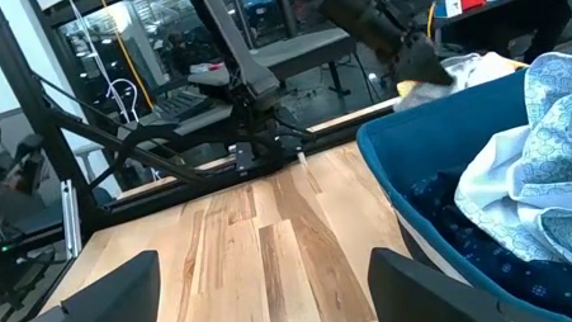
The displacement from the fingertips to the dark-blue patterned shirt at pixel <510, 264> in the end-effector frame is 0.130m right, 0.050m down and 0.086m forward.
